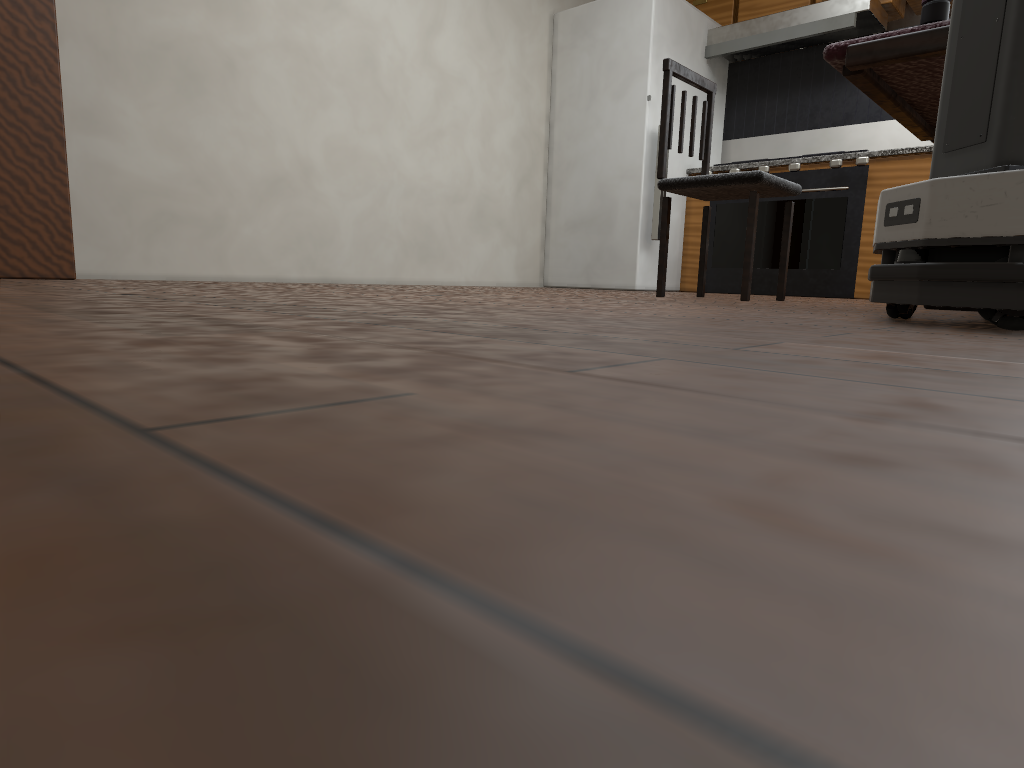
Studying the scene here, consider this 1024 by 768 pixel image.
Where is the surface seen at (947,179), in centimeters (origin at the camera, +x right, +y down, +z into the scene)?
(74.1, -34.8, 109.9)

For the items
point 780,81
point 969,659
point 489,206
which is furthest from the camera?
point 780,81

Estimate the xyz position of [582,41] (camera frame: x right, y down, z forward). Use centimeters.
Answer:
(49.8, -242.1, 456.9)

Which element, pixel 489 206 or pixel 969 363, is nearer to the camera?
pixel 969 363

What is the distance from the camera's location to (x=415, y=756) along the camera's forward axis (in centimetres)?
8.2

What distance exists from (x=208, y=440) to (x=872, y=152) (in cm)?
459.4

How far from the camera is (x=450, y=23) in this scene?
13.260 ft

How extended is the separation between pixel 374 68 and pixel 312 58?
39.6 centimetres

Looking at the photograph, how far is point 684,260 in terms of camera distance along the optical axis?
15.977ft

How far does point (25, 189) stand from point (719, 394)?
2856 millimetres

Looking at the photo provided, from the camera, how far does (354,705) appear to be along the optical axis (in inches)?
3.59

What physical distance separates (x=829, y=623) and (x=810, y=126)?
5424mm

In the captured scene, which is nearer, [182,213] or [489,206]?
[182,213]

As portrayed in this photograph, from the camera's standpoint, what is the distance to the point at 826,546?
0.153m

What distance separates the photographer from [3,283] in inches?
73.03

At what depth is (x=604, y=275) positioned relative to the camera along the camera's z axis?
463.6cm

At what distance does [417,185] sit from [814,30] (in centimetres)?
278.9

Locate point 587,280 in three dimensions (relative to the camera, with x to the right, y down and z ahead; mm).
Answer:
(554, -759, 4740)

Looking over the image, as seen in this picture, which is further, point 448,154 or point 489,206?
point 489,206

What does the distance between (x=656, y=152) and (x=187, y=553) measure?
4.708 metres

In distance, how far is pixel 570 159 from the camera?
4737 mm

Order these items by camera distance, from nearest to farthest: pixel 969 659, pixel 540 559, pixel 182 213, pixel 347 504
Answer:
pixel 969 659 → pixel 540 559 → pixel 347 504 → pixel 182 213

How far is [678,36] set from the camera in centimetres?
444.1
